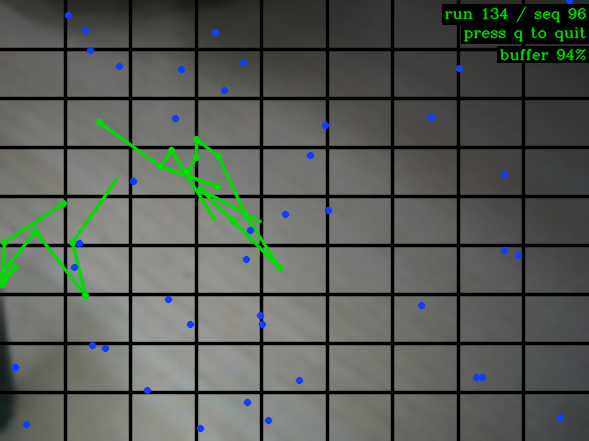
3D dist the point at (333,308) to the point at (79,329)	3.4 cm
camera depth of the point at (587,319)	10.1 cm
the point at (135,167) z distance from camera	11.3 cm
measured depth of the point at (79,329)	10.2 cm
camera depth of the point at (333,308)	10.2 cm
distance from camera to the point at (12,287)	10.5 cm
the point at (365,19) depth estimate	12.4 cm
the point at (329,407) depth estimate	9.7 cm
